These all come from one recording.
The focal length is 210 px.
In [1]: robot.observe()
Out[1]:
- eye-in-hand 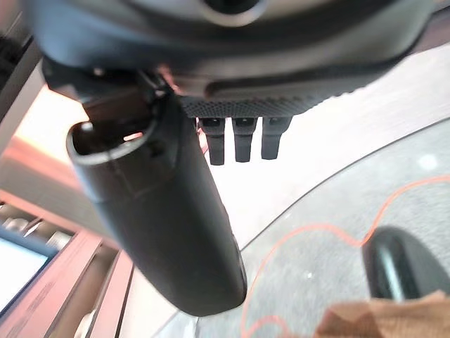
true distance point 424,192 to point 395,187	24 millimetres
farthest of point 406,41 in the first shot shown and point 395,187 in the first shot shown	point 395,187 in the first shot shown
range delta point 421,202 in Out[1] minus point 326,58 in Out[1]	121 millimetres
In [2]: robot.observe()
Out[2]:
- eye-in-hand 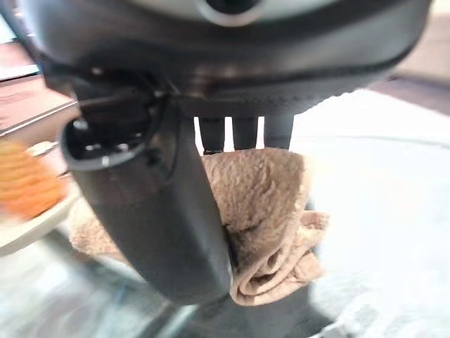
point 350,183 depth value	175 millimetres
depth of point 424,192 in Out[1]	173 millimetres
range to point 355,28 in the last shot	43 millimetres
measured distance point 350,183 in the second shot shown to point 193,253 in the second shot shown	156 millimetres
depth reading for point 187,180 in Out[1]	61 millimetres
